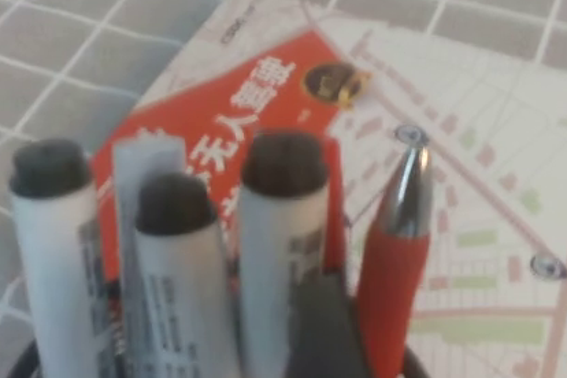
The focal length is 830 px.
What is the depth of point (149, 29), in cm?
40.6
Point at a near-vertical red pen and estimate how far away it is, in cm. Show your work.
Pixel: (392, 258)
Edges: (363, 254), (423, 268)
Apparent size = √((423 - 363)² + (268 - 254)²) = 62 px
Physical size ≈ 1.1 cm
Depth = focal length × physical size / apparent size = 830 × 1.1 / 62 = 14.7 cm
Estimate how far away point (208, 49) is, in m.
0.37
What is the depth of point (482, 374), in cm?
25.8
